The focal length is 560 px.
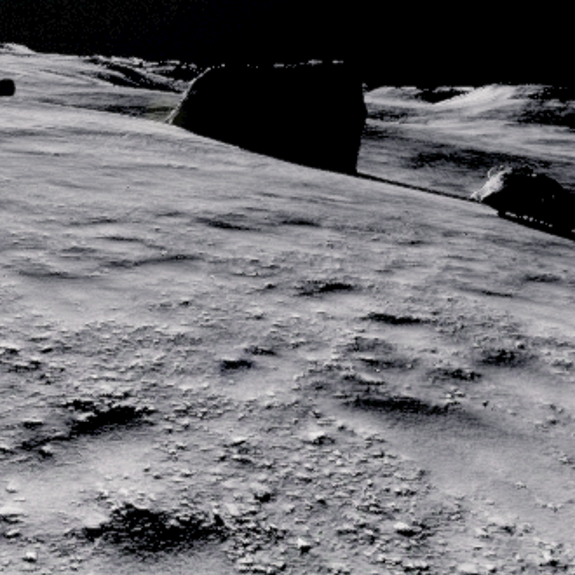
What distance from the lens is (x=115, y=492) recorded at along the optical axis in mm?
3205

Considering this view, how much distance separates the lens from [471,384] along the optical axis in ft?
17.6

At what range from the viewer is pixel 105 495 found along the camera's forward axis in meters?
3.16

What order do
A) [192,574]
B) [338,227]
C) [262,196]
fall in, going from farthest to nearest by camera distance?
1. [262,196]
2. [338,227]
3. [192,574]

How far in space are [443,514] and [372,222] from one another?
9.13 meters

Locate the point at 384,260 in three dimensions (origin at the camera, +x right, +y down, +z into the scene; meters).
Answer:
(1.45, -0.48, 9.16)

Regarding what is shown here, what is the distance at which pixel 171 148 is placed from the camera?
1980 centimetres

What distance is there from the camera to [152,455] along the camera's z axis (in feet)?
11.7

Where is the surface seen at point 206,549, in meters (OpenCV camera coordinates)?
(-0.44, 1.31, 2.97)

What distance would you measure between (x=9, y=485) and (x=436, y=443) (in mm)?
2872

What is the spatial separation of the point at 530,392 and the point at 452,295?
2589 millimetres

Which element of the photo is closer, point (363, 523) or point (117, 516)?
point (117, 516)

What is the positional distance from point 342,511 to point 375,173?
55.2 m

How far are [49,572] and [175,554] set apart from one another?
1.98ft

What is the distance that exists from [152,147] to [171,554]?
1847cm

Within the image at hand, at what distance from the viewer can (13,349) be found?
178 inches

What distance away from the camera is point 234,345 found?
208 inches

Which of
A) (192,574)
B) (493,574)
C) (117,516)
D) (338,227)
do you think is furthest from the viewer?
(338,227)

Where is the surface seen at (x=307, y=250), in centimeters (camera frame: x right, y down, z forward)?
(27, -64, 907)

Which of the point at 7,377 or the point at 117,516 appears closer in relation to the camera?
the point at 117,516

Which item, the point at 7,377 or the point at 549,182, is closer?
the point at 7,377

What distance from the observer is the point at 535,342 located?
6636mm

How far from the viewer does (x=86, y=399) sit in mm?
4010
